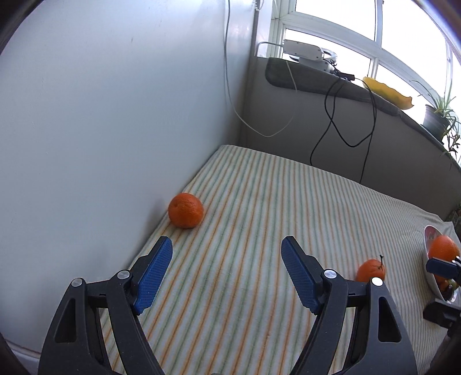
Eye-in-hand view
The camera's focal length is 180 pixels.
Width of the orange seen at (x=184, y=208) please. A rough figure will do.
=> approximately 4 cm
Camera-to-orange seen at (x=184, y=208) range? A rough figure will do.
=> approximately 18 cm
